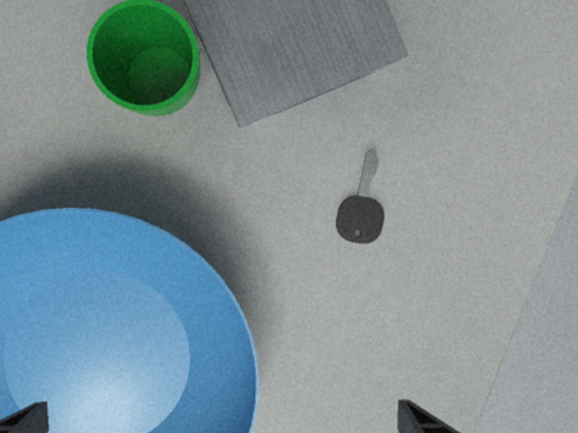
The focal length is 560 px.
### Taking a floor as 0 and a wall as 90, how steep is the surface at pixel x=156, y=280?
around 29 degrees

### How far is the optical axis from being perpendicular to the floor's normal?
around 83 degrees

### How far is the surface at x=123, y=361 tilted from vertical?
around 90 degrees

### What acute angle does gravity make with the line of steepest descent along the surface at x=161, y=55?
around 90 degrees

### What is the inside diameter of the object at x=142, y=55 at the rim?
around 0.044 m

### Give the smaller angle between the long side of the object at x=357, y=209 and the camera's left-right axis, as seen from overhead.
around 79 degrees

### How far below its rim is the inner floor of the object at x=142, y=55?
around 0.062 m

